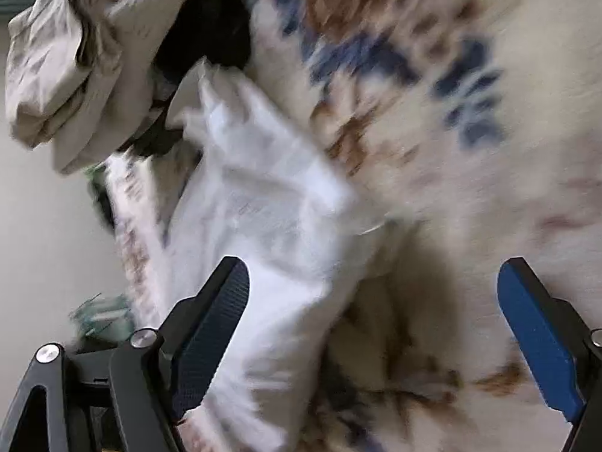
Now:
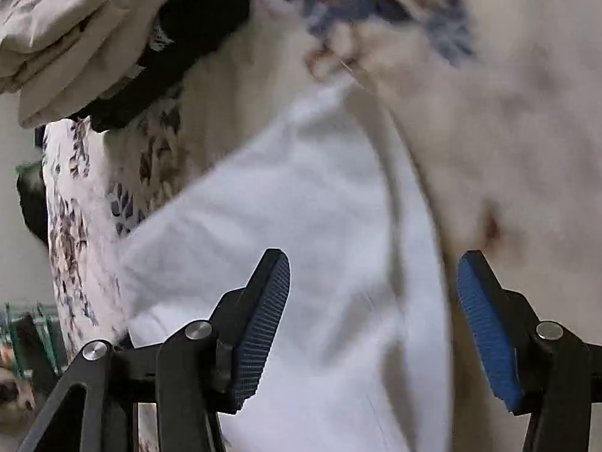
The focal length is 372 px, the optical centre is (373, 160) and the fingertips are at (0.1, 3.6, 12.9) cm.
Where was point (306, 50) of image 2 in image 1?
[307, 103]
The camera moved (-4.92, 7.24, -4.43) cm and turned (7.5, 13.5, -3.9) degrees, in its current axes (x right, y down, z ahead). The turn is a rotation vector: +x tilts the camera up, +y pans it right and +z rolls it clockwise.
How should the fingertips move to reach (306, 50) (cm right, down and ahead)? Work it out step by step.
Match in image 1: (307, 103)
Lens distortion: small
Without the rotation = (307, 103) rotated by (-7.5, -13.5, 3.9) degrees = (215, 142)
Parallax in y = 142 − 50 = 92 px
Pixels from centre = 142 − 160 = -18 px
Depth = (focal length × move down − pixels from centre × move ahead) ÷ parallax = (372 × 7.24 − (-18) × (-4.43)) ÷ 92 = (2693.28 − 79.74) ÷ 92 = 2613.54 ÷ 92 = 28.4 cm
Right of the camera ≈ -5.3 cm
Down from the camera ≈ -8.8 cm
From the fingertips = (right, down, depth) − fingertips = (-5.3, -8.8, 28.4) − (0.1, 3.6, 12.9) = (-5.4, -12.4, 15.5) cm
If I closed now, would that point be between the fingertips? no
